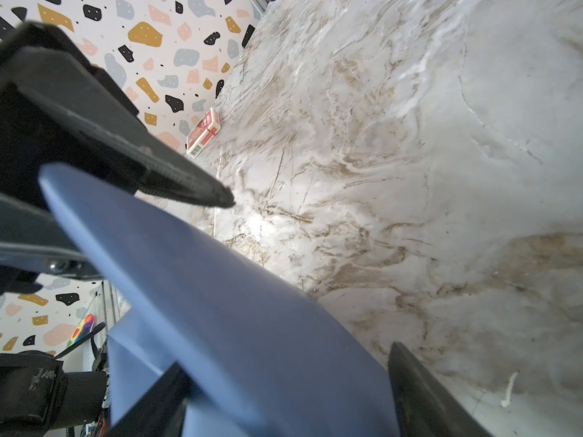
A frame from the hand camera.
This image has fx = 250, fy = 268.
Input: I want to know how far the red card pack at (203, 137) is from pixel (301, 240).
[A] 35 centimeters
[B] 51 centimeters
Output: [A]
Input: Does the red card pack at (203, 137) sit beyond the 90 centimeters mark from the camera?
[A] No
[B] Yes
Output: [A]
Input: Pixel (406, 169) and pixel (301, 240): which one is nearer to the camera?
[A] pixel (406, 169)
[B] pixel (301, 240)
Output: [A]
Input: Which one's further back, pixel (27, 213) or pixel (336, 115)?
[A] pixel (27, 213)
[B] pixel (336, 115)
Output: [B]
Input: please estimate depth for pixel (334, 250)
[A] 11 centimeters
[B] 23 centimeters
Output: [B]
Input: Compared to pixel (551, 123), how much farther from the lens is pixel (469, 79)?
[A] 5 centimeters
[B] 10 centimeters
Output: [A]
